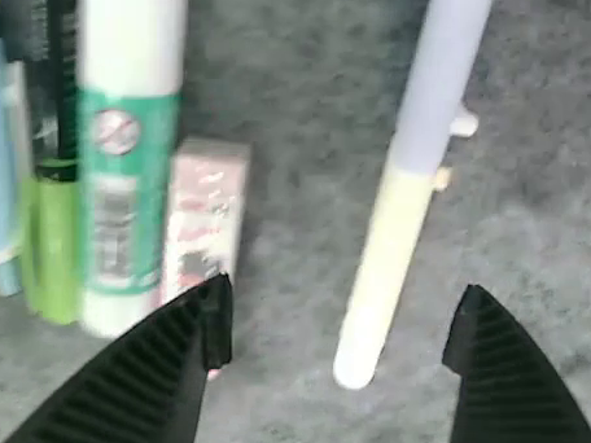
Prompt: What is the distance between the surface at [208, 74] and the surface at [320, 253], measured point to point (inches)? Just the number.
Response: 2.2

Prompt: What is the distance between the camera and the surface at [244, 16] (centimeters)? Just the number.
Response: 12.9

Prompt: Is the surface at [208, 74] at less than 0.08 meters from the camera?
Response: no

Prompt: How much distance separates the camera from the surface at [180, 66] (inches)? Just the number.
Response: 4.9

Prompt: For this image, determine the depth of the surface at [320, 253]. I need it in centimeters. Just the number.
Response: 15.6

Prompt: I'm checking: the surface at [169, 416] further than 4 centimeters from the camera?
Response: yes

